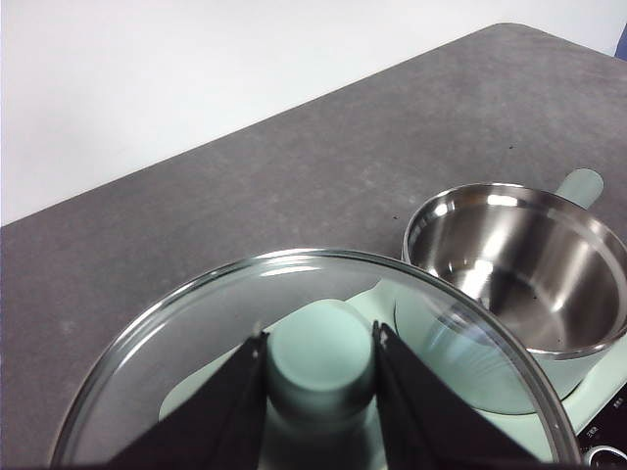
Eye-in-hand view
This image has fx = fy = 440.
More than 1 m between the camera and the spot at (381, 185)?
No.
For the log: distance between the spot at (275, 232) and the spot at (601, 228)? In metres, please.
0.328 m.
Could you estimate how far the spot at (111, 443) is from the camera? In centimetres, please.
14.2 cm.
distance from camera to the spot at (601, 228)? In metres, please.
0.334 m.
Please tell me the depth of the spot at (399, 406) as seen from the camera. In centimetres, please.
9.1 cm.
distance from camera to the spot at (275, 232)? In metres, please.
0.530 m.
